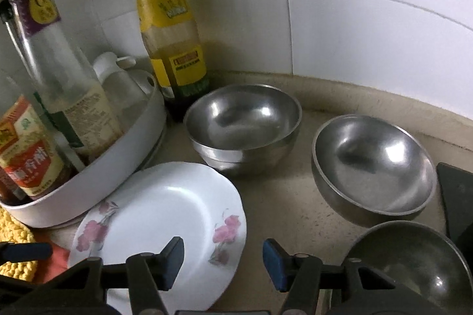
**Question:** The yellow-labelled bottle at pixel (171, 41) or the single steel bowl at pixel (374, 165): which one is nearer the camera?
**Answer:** the single steel bowl

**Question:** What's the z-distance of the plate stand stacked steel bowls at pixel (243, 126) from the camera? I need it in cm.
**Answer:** 24.7 cm

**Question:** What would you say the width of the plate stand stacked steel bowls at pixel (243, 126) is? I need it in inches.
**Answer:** 4.0 in

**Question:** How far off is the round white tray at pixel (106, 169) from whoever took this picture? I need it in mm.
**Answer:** 227 mm

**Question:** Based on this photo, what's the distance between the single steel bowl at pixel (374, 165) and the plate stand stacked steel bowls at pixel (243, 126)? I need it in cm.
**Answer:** 13.6 cm

